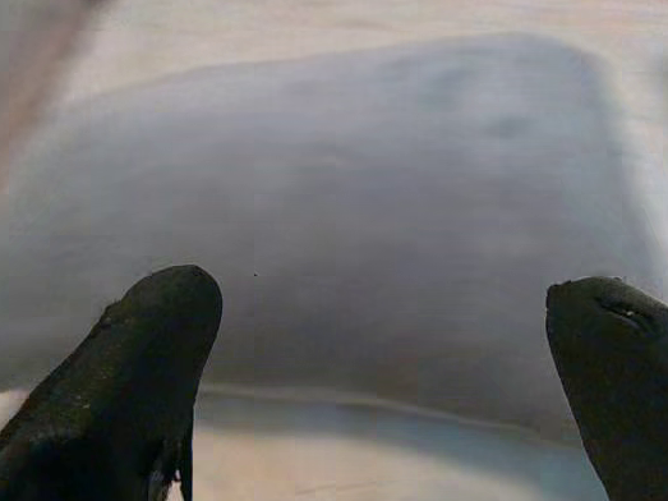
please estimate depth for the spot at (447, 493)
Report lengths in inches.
approx. 10.9 in
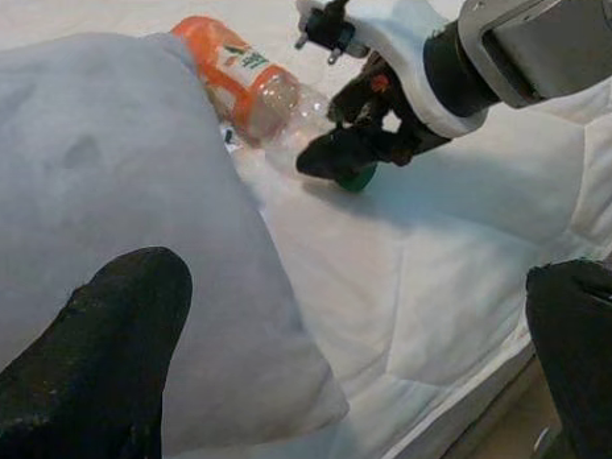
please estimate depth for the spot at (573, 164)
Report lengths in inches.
approx. 15.8 in
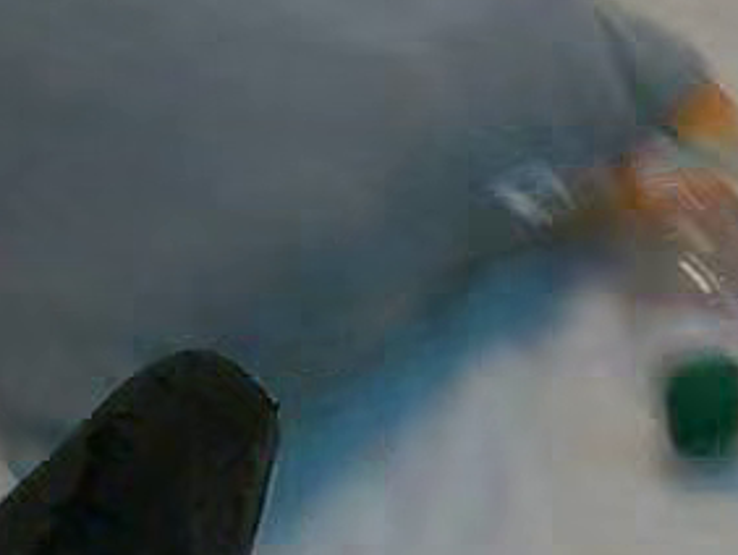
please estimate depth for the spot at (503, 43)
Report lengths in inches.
approx. 13.6 in
